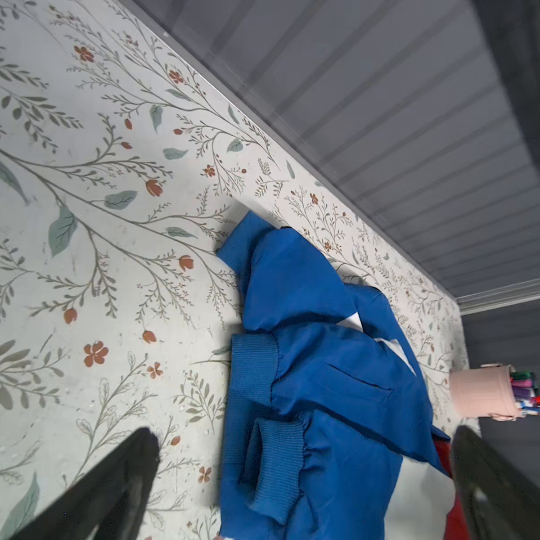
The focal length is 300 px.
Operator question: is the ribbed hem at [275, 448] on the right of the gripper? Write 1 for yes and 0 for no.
0
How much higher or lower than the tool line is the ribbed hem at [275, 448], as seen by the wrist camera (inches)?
5.8 inches down
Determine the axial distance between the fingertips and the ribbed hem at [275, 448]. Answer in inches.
roughly 3.9 inches
